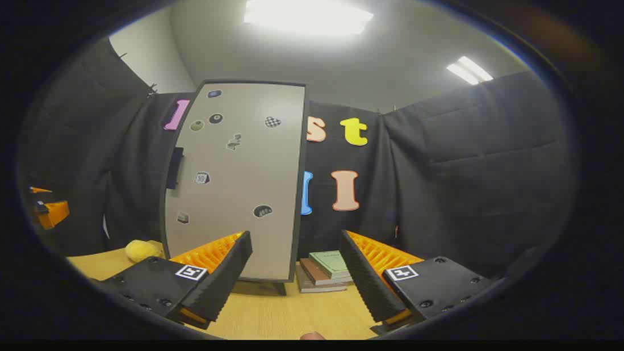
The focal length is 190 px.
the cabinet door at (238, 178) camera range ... 41.8 cm
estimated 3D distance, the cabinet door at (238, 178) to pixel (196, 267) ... 36.7 cm
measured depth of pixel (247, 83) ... 51.2 cm
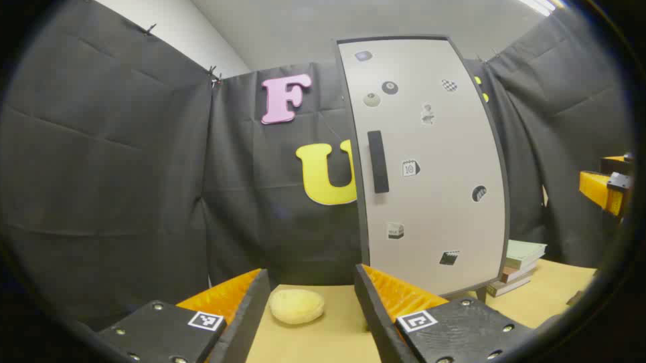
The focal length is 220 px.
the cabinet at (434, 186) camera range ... 50.8 cm
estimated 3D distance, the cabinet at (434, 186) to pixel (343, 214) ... 53.5 cm
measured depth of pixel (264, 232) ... 100.1 cm
